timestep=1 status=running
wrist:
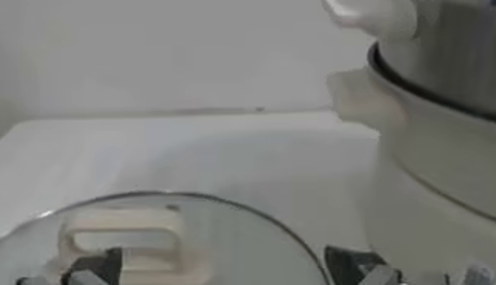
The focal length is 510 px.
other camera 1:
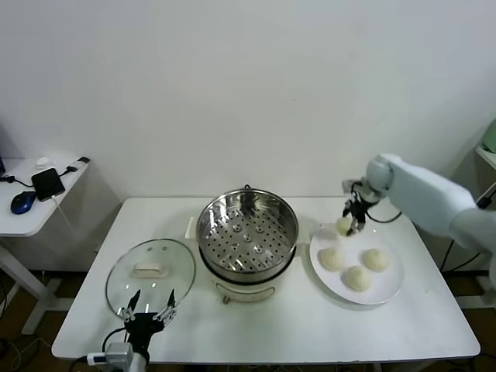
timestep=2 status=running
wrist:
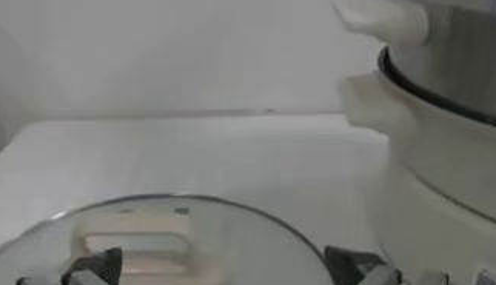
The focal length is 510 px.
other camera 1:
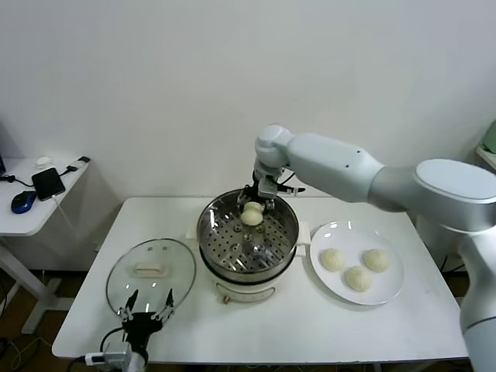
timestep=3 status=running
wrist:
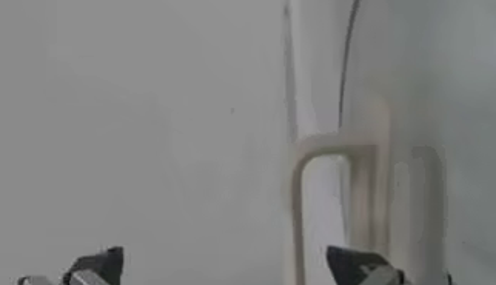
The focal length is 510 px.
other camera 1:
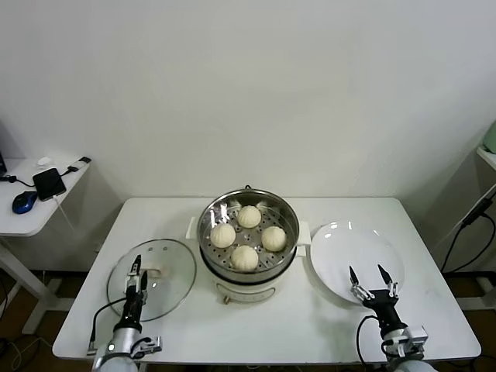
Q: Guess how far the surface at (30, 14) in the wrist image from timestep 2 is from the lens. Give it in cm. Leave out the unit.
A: 63.0
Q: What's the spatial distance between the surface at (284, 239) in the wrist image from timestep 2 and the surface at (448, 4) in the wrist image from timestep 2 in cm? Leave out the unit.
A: 22.5
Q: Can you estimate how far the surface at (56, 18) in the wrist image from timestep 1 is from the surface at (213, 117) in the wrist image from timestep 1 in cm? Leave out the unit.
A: 24.0
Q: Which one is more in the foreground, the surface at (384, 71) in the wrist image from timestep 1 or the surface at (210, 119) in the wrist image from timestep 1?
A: surface at (384, 71) in the wrist image from timestep 1
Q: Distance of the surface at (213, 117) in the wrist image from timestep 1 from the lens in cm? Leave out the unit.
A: 66.6
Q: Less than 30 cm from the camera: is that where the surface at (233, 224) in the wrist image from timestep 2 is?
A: No
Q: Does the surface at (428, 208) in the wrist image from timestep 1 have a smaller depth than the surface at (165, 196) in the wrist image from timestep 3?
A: Yes
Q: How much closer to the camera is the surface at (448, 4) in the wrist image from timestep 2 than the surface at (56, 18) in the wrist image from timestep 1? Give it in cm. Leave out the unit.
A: 35.4
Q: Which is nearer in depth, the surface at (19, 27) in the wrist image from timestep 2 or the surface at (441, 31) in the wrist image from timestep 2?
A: surface at (441, 31) in the wrist image from timestep 2
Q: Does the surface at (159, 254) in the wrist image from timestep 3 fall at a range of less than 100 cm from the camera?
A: Yes
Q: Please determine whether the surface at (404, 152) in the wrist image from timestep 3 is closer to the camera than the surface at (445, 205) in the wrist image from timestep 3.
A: No
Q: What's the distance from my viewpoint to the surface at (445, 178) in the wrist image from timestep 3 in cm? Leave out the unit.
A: 23.9
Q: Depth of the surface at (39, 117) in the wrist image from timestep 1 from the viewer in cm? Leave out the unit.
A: 67.8
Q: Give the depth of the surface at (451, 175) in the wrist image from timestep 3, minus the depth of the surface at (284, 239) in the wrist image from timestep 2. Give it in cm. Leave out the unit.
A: -18.9
